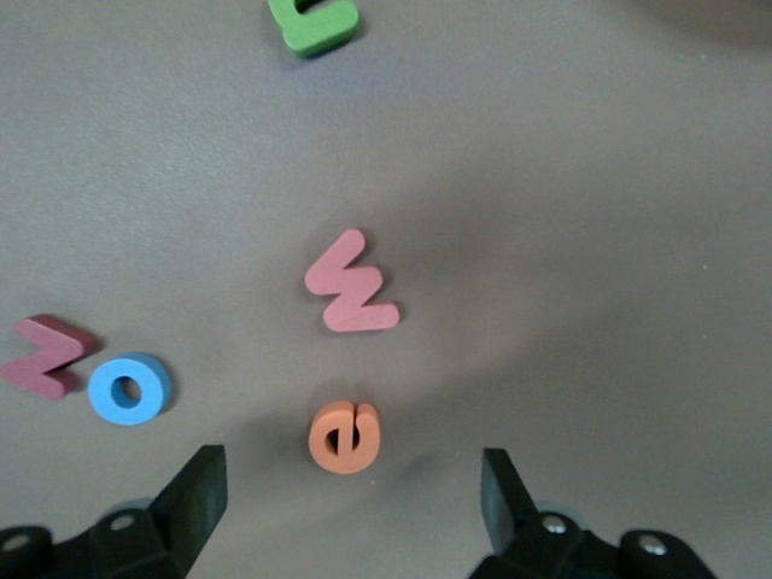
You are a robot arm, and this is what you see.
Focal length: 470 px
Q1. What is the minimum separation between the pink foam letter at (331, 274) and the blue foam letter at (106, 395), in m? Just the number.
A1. 0.058

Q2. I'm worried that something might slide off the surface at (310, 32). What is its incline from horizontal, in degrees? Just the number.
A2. 1

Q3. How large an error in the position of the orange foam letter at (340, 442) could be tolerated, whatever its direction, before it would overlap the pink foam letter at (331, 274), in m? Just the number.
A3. 0.027

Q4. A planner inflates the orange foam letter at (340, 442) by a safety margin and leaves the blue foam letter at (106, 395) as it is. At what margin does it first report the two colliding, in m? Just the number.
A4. 0.050

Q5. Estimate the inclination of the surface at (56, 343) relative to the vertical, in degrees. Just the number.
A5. 88

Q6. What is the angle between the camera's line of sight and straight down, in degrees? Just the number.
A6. 11

